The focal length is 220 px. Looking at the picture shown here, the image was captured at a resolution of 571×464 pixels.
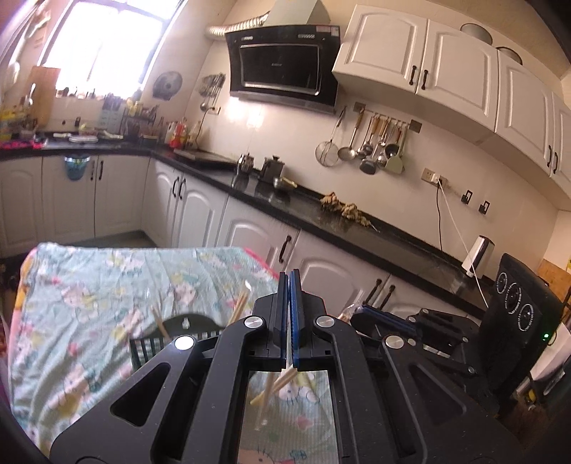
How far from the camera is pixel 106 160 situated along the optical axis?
1003mm

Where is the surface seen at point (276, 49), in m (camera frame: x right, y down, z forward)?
(-0.059, -1.152, 1.080)

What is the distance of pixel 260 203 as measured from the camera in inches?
36.18

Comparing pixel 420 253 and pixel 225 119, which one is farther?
pixel 225 119

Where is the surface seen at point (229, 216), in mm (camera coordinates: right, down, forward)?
(-265, -55, 1028)

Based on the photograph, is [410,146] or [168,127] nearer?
[410,146]

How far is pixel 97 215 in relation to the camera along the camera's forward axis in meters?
1.092

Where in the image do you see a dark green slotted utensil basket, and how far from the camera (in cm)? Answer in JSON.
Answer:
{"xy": [157, 341], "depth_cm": 23.7}

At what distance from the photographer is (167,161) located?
1.197m

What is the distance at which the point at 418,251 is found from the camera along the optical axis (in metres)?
1.015

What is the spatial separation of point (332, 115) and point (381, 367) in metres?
1.455

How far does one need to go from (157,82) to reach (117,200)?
115.1cm

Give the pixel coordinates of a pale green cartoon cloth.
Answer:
(89, 285)

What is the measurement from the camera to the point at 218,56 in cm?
161.7

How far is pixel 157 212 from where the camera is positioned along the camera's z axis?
4.416 ft

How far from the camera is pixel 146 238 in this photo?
1.455m

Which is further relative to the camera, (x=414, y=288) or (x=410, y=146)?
(x=410, y=146)

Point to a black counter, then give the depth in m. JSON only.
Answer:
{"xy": [321, 222], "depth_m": 0.884}

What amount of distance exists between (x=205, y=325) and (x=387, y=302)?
27.64 inches

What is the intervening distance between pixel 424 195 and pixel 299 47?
3.793 feet
